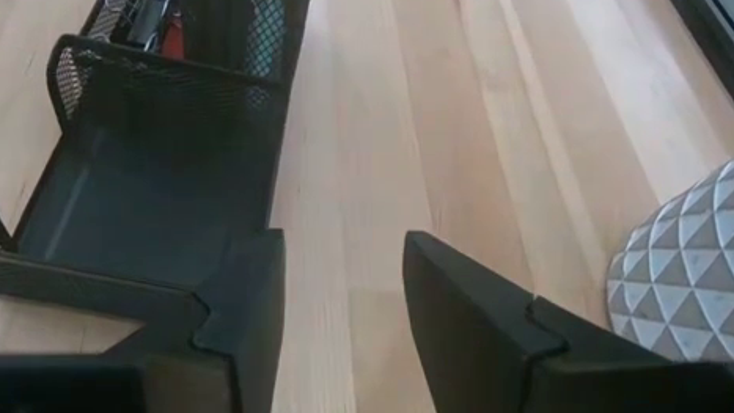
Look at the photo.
[request] Euclidean distance, fingertips → the potted plant at pixel (722, 263)? Roughly is fine.
[reply] I estimate 17 cm.
